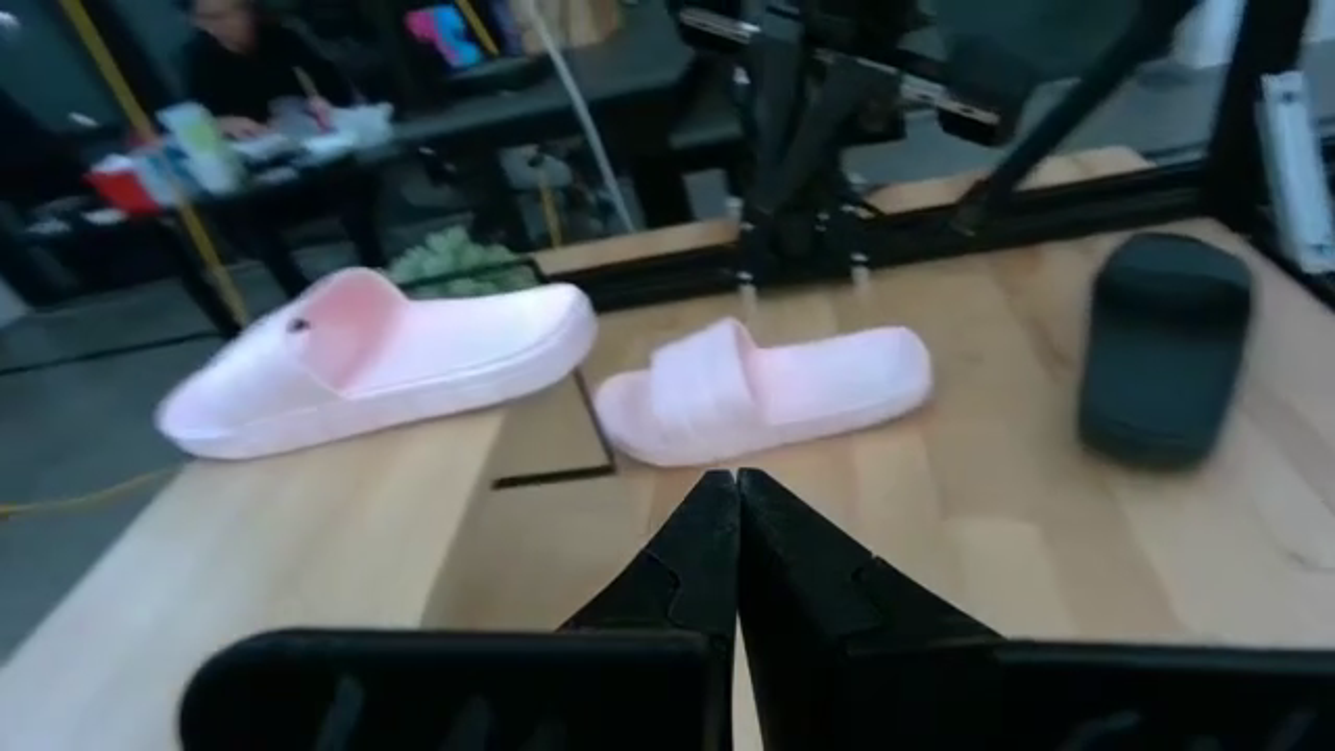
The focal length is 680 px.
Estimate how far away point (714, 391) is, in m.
0.47
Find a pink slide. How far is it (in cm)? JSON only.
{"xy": [363, 361], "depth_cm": 36.2}
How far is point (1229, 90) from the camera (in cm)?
51.9
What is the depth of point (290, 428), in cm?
34.9
